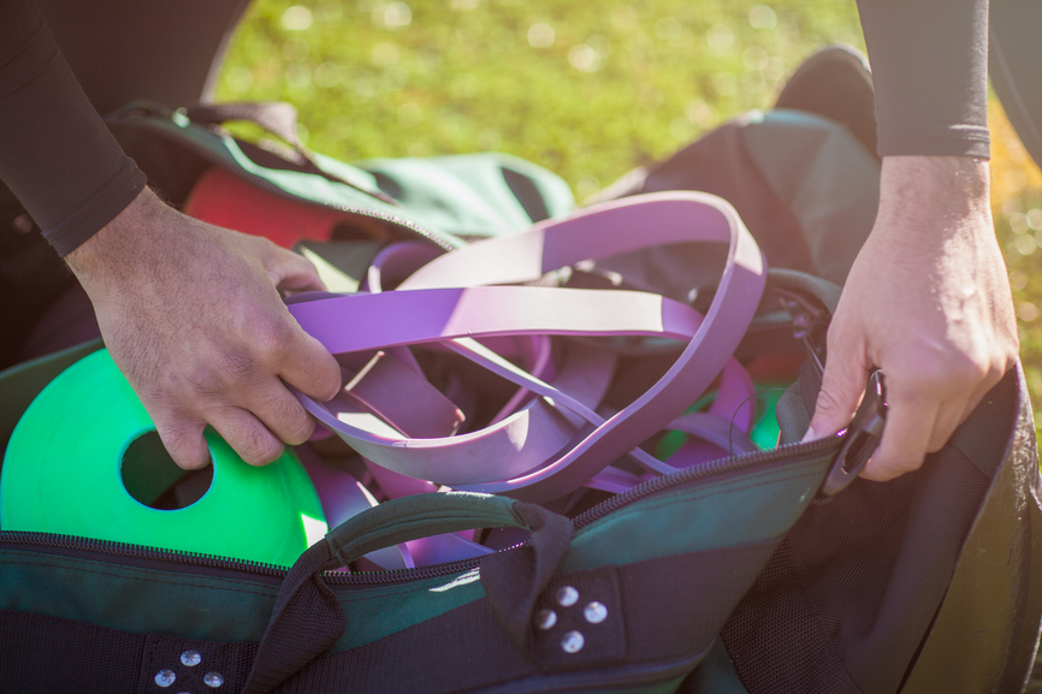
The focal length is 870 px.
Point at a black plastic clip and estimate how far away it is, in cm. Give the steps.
Pixel: (859, 438)
Edges: (833, 496), (882, 372)
Size in pixels = √((882 − 833)² + (496 − 372)²) = 133 px
True size ≈ 7.5 cm
Depth = focal length × true size / size in pixels = 870 × 7.5 / 133 = 49.1 cm
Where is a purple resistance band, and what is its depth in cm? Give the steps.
Pixel: (561, 405)
Edges: (305, 405), (756, 301)
Size in pixels = √((756 − 305)² + (405 − 301)²) = 463 px
True size ≈ 31.6 cm
Depth = focal length × true size / size in pixels = 870 × 31.6 / 463 = 59.4 cm
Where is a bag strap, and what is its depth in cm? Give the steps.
Pixel: (389, 528)
Edges: (268, 622), (567, 518)
Size in pixels = √((567 − 268)² + (622 − 518)²) = 317 px
True size ≈ 17.8 cm
Depth = focal length × true size / size in pixels = 870 × 17.8 / 317 = 48.9 cm
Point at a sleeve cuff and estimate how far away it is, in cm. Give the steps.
Pixel: (98, 209)
Edges: (54, 248), (141, 171)
Size in pixels = √((141 − 54)² + (248 − 171)²) = 116 px
True size ≈ 7.0 cm
Depth = focal length × true size / size in pixels = 870 × 7.0 / 116 = 52.5 cm
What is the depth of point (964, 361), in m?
0.47
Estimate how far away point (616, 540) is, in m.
0.48
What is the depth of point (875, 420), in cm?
48.0
